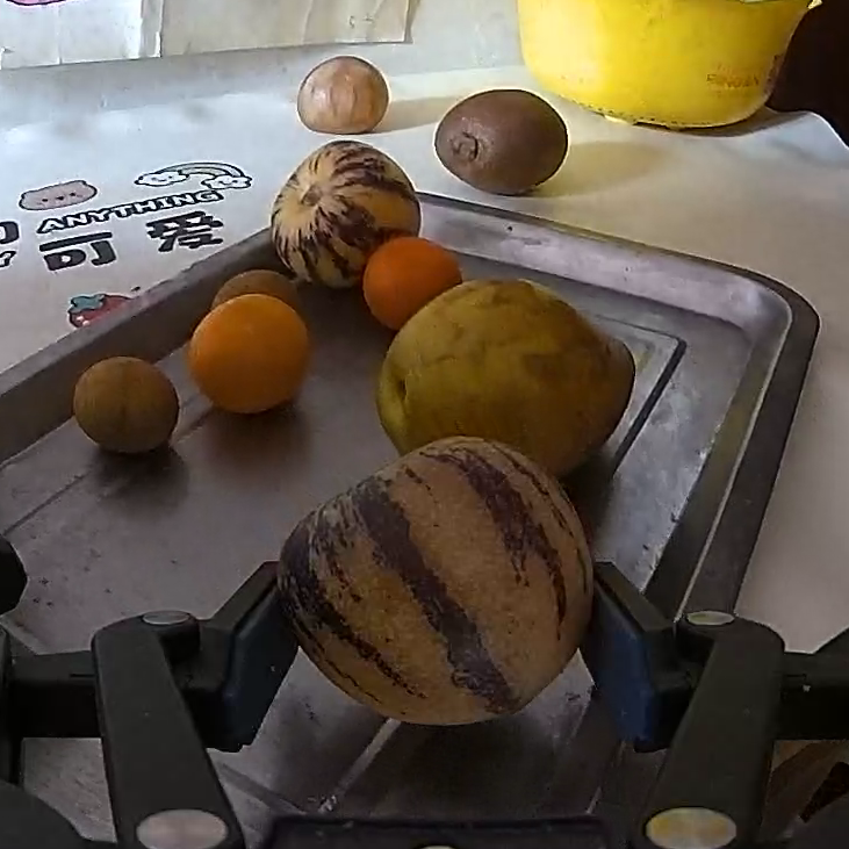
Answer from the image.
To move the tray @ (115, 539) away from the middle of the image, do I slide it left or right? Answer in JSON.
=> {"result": "left"}
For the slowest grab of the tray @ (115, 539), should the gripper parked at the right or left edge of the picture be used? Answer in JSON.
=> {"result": "right"}
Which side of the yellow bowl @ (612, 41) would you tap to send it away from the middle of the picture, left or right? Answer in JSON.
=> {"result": "left"}
